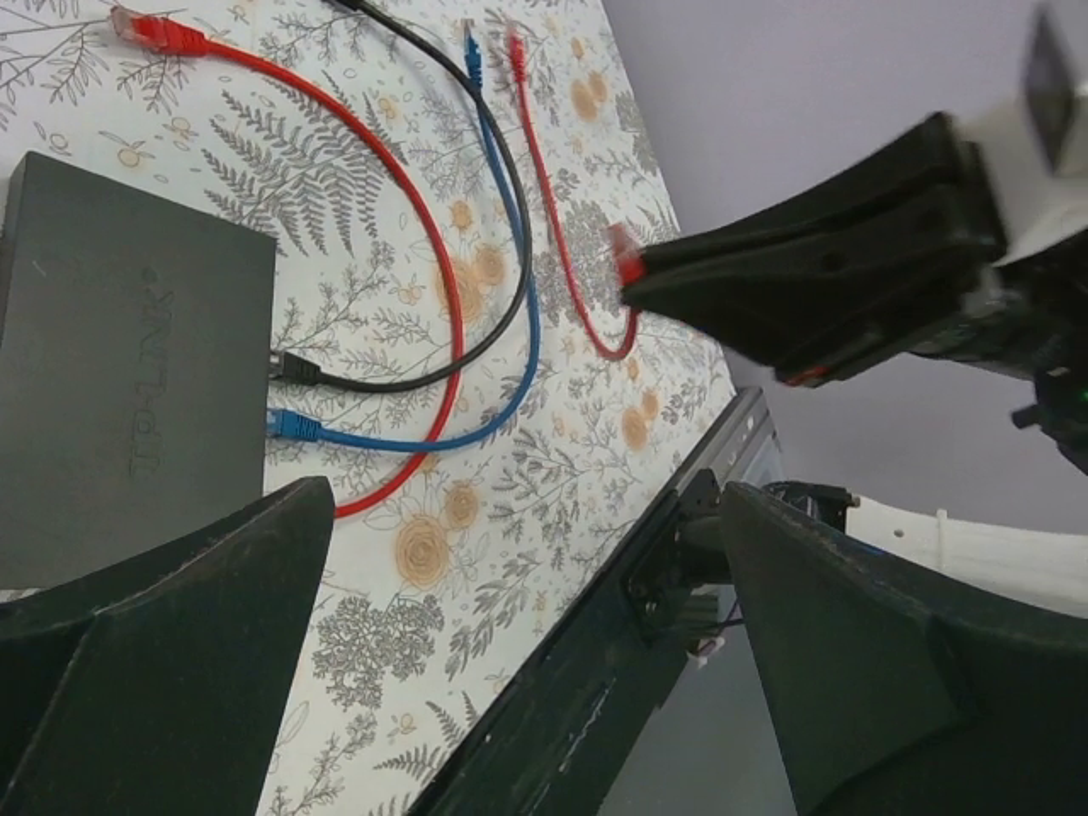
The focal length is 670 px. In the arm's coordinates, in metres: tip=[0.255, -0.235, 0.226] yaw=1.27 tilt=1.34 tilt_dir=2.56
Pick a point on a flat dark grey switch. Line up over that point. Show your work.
Flat dark grey switch: at (119, 374)
Going straight down, the gripper lands at: (146, 557)
Error right in the image ≈ -0.032 m
Error up in the image ≈ 0.064 m
Image right, in the arm's axes = (cos(yaw), sin(yaw)) = (cos(1.27), sin(1.27)) = (0.296, 0.955)
Image up, in the arm's axes = (-sin(yaw), cos(yaw)) = (-0.955, 0.296)
Move = error right * image right + error up * image up = -0.032 * (0.296, 0.955) + 0.064 * (-0.955, 0.296) = (-0.071, -0.012) m
Goal = tip + move = (0.255, -0.235) + (-0.071, -0.012) = (0.184, -0.247) m
Distance to move = sqrt((-0.071)^2 + (-0.012)^2) = 0.072 m
Lined up before the move (within 0.02 m)? 0.072 >= 0.02, so no
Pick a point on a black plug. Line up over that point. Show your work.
Black plug: at (293, 364)
Going straight down, the gripper lands at: (146, 557)
Error right in the image ≈ 0.042 m
Error up in the image ≈ 0.096 m
Image right, in the arm's axes = (cos(yaw), sin(yaw)) = (cos(1.27), sin(1.27)) = (0.296, 0.955)
Image up, in the arm's axes = (-sin(yaw), cos(yaw)) = (-0.955, 0.296)
Move = error right * image right + error up * image up = 0.042 * (0.296, 0.955) + 0.096 * (-0.955, 0.296) = (-0.079, 0.069) m
Goal = tip + move = (0.255, -0.235) + (-0.079, 0.069) = (0.176, -0.166) m
Distance to move = sqrt((-0.079)^2 + 0.069^2) = 0.105 m
Lined up before the move (within 0.02 m)? 0.105 >= 0.02, so no
